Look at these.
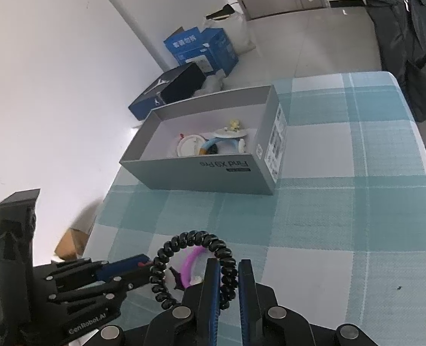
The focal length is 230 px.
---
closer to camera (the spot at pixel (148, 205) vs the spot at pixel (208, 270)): the spot at pixel (208, 270)
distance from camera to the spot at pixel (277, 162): 0.231 metres
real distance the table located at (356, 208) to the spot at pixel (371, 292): 0.073 metres
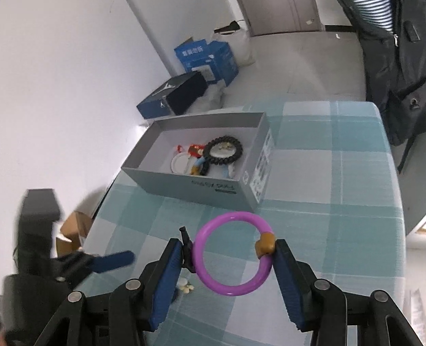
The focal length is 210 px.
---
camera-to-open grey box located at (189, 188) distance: 0.232 metres
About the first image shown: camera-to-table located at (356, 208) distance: 0.171 metres
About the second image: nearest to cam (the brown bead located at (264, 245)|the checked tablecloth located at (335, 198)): the brown bead
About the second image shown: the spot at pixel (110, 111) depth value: 0.994 metres
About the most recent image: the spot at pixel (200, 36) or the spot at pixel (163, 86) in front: the spot at pixel (163, 86)
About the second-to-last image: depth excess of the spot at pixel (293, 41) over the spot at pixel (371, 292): 1.241 metres
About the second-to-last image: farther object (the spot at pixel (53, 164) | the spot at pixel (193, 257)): the spot at pixel (53, 164)
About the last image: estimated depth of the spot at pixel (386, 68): 0.256 metres
